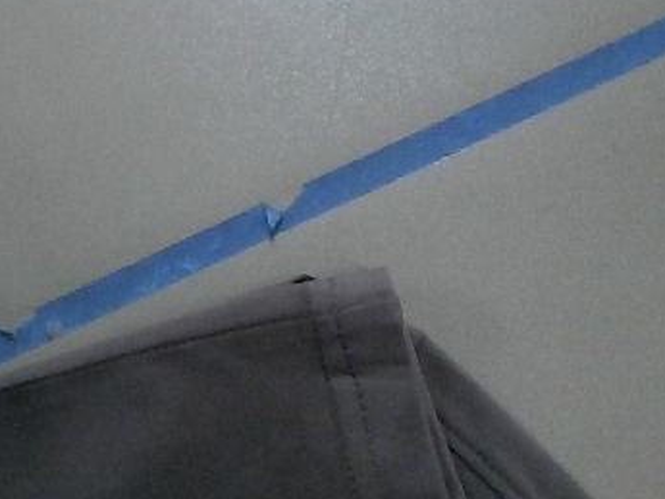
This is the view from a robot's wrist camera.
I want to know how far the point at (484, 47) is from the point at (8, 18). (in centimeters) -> around 14.4cm
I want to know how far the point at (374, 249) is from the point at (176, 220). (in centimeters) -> around 5.5cm
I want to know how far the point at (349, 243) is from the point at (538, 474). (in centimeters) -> around 7.3cm
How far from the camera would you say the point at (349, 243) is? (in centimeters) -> around 23.9cm
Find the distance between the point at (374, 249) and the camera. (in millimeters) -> around 239mm
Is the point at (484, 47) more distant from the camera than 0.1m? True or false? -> true
